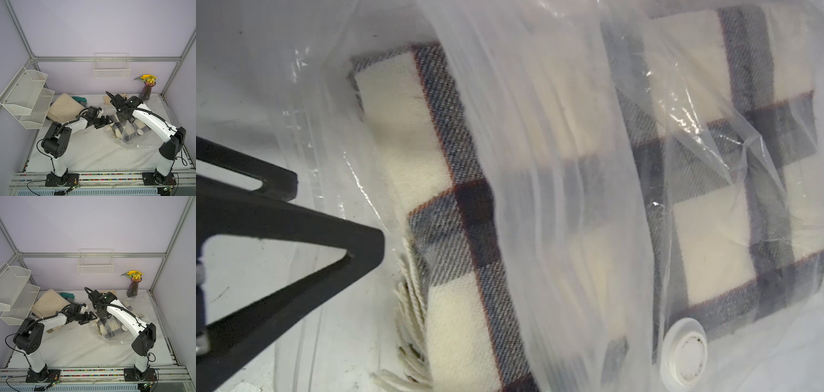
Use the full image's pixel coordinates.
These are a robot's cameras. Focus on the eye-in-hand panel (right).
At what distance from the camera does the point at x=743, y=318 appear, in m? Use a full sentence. From the lens, the point at x=743, y=318 is about 0.296 m away.
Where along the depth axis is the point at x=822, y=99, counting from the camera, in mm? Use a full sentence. The point at x=822, y=99 lies at roughly 314 mm from the camera.
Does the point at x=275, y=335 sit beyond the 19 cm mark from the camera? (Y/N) N
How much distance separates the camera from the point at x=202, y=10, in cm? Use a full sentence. The camera is separated from the point at x=202, y=10 by 28.4 cm.
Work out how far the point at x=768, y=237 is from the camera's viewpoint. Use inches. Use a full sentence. In camera coordinates, the point at x=768, y=237 has a depth of 11.4 in.
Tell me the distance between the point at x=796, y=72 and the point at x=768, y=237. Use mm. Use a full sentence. The direct distance between the point at x=796, y=72 and the point at x=768, y=237 works out to 142 mm.
